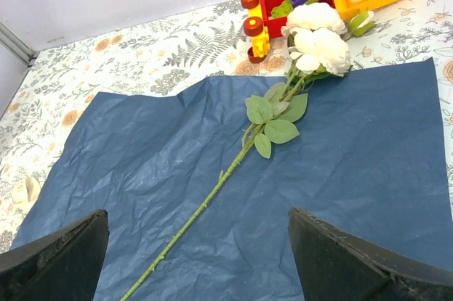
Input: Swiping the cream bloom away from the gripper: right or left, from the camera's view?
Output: Right.
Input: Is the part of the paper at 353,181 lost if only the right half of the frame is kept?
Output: No.
